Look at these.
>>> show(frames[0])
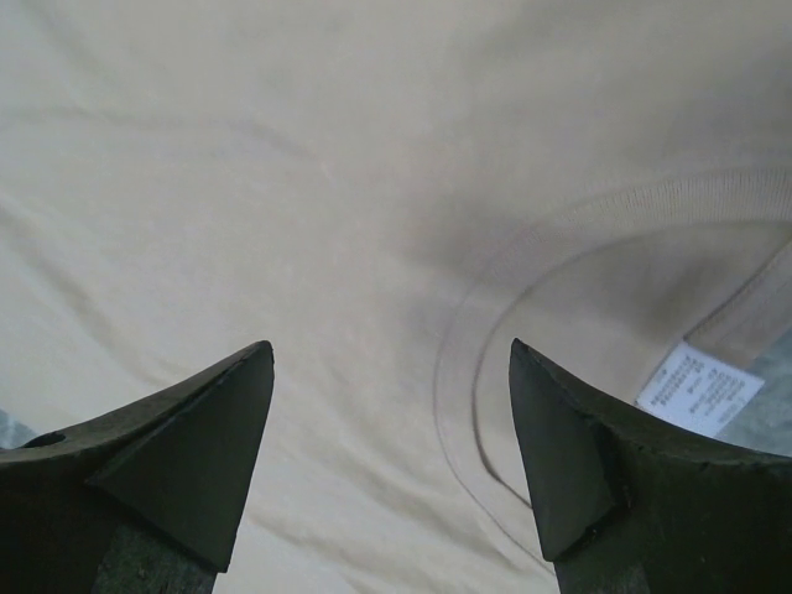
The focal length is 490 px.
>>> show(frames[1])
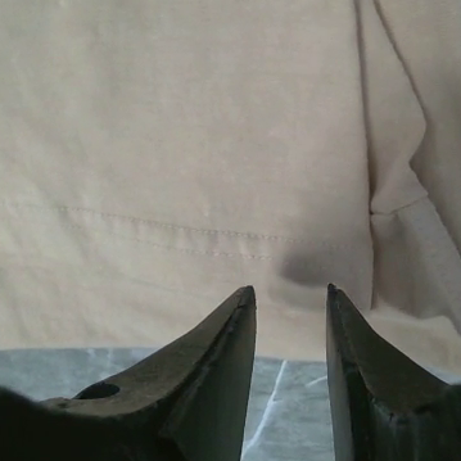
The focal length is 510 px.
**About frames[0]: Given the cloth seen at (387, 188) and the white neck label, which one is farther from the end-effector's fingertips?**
the white neck label

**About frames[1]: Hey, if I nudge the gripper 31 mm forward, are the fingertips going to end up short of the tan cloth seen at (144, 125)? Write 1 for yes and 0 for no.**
1

